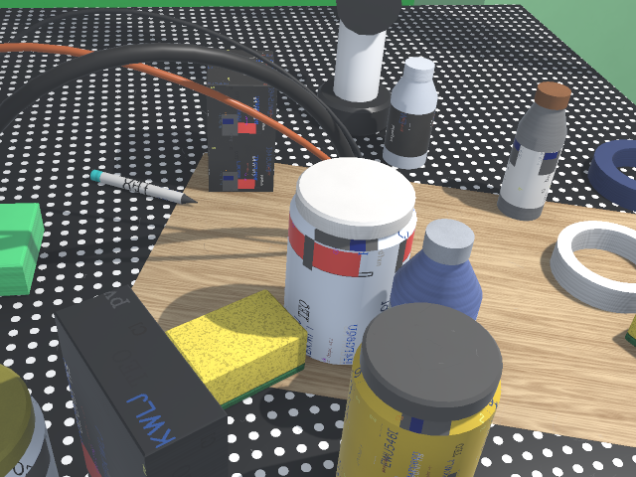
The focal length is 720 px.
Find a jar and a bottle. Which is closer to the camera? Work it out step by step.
Jar: pixel (345, 250), depth ≈ 47.3 cm
Bottle: pixel (535, 153), depth ≈ 66.8 cm
Depths: 47.3 < 66.8
Closer to the camera: jar
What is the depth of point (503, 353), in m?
0.570
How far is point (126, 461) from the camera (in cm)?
30.3
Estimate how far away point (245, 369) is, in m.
0.495
